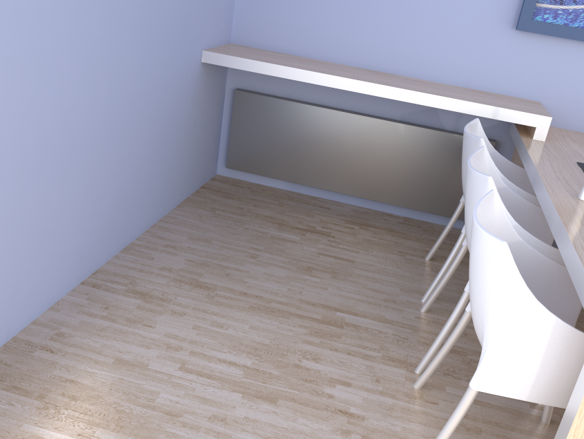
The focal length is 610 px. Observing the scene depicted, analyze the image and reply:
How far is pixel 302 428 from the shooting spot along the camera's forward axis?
194 centimetres

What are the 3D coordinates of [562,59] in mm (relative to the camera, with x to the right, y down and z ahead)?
(1464, -868, 3298)

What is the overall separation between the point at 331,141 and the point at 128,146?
4.53ft

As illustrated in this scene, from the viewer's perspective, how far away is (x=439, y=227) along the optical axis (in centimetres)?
372

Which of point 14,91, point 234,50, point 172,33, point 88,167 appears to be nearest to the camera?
point 14,91

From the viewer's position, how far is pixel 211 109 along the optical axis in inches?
143

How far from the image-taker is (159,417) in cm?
189

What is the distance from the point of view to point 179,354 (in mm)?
2199

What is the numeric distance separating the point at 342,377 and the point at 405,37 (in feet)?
6.79

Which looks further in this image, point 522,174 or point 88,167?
point 522,174

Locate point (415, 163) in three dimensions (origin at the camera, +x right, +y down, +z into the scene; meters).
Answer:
(0.73, -0.33, 3.60)

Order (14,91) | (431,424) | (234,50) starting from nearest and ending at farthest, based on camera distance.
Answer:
(14,91)
(431,424)
(234,50)

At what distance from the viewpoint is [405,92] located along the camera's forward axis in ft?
10.2

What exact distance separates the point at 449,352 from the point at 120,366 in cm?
128

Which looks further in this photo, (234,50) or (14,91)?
(234,50)

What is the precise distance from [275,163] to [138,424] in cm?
221

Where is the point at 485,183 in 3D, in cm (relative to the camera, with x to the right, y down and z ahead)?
(65, -12, 205)

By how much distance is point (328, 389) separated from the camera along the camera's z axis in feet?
7.02

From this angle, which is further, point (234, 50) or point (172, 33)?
point (234, 50)

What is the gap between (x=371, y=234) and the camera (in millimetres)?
3468

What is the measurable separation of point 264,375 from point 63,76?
48.9 inches

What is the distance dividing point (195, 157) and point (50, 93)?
1.53 m

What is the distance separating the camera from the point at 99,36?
7.39ft
